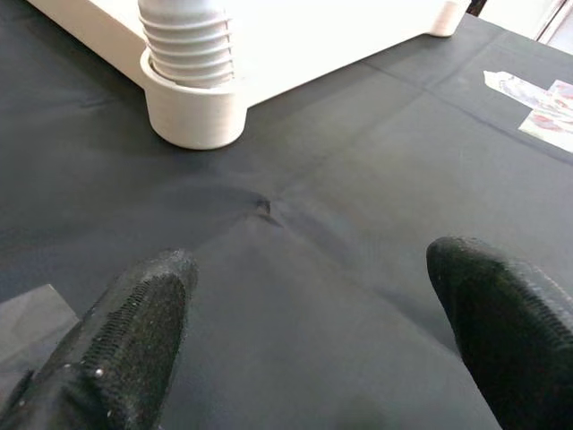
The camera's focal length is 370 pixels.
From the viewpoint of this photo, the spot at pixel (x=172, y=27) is 15.6 cm away.
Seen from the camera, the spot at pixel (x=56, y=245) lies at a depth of 15.5 cm.
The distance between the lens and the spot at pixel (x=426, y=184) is 23.3 cm.
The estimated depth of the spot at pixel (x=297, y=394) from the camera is 13.1 cm.
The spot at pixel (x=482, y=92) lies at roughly 34.7 cm from the camera.
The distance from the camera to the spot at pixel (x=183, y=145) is 20.9 cm.
